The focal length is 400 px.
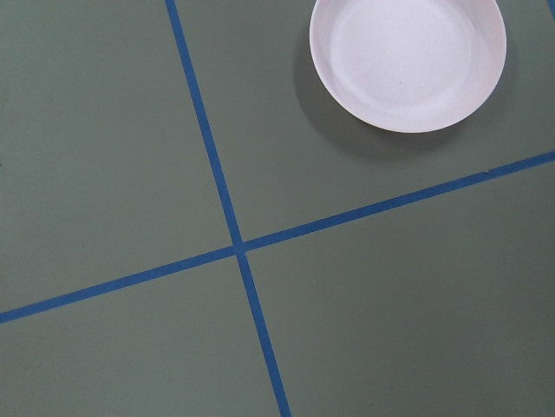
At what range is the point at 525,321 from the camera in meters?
0.41

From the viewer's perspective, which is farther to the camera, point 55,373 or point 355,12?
point 355,12

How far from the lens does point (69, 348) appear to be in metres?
0.41

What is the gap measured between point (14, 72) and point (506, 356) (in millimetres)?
596

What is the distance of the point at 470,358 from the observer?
40.5 centimetres

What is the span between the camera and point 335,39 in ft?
1.41

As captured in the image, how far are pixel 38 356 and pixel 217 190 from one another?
0.25m

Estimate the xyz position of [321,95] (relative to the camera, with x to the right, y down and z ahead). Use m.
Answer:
(0.047, -0.123, 0.431)

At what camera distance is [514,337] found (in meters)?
0.41

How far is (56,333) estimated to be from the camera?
0.41 metres

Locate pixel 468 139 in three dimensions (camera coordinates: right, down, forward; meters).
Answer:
(0.202, -0.075, 0.426)

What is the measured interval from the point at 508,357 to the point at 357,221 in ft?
0.67

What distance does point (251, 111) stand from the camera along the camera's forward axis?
0.43 meters

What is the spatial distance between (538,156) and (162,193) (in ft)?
1.30

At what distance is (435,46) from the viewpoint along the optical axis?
1.417 ft

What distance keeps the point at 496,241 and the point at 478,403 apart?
6.42 inches

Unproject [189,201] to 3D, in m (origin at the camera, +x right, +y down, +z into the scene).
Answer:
(-0.092, -0.010, 0.421)

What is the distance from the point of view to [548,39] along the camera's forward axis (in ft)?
1.43

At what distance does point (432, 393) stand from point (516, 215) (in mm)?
201
